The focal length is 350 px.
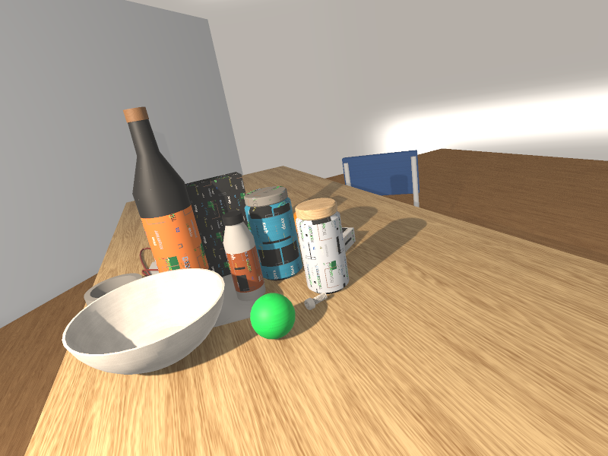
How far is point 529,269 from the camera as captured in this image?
0.500 m

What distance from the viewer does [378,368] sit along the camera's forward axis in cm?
37.1

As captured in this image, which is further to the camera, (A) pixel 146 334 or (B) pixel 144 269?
(B) pixel 144 269

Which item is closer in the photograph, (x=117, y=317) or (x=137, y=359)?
(x=137, y=359)

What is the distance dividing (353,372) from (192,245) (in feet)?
1.022

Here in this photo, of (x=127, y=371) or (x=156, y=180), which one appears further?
(x=156, y=180)

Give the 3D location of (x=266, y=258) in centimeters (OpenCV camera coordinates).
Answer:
(-6.1, 5.0, 57.9)

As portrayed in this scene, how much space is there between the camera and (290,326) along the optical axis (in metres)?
0.433

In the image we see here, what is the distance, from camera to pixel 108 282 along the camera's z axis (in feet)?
2.142

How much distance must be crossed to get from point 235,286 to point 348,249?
22.9 centimetres

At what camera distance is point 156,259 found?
21.48 inches

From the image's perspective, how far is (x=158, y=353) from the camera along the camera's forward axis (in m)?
0.374

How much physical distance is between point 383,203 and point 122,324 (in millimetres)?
636

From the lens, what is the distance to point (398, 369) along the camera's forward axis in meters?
0.366

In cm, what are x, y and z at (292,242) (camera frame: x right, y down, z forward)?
(-1.8, 2.3, 58.4)

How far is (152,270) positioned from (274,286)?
29.8 cm

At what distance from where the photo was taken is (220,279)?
482mm
